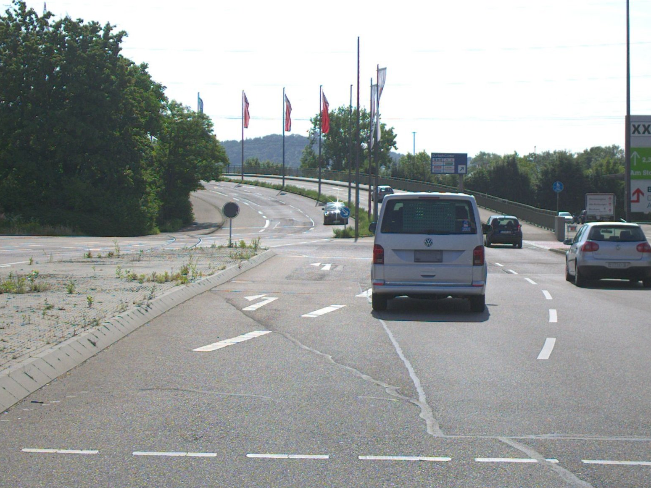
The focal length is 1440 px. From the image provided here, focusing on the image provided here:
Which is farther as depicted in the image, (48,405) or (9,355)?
(9,355)

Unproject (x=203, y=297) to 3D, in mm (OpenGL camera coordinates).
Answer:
(-2127, -934, -25100)

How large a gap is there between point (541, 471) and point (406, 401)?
3.12m

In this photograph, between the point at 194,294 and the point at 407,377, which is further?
the point at 194,294

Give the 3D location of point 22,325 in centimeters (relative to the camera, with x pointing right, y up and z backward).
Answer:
(-353, -94, -1673)

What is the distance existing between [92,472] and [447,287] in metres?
14.2

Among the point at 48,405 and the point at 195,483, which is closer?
the point at 195,483

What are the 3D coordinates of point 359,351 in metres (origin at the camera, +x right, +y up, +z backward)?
(0.39, -1.22, -16.37)

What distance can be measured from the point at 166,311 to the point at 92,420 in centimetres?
1058

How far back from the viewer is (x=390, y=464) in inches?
350

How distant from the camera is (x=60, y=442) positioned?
9458 millimetres

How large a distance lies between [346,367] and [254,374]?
1.20 m

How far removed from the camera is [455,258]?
2217cm

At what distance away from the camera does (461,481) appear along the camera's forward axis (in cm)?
837

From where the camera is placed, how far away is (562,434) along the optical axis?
10.2 m

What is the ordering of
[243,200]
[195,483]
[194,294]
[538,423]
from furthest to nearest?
[243,200], [194,294], [538,423], [195,483]

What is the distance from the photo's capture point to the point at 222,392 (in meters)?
12.2

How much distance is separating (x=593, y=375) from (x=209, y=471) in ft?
20.9

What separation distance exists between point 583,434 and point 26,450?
155 inches

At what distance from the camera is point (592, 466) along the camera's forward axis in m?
8.92

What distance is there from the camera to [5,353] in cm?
1349

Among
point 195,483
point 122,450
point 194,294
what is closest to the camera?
point 195,483

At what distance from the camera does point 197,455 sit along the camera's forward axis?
902cm
